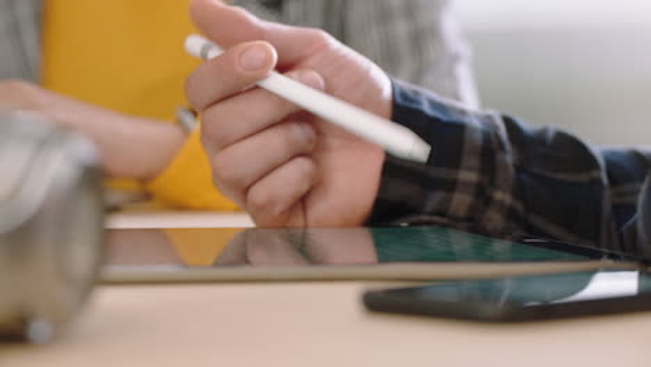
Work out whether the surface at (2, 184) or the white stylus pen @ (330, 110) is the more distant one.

white stylus pen @ (330, 110)

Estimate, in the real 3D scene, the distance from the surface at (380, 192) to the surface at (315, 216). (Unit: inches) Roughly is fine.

2

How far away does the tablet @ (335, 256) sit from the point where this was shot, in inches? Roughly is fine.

22

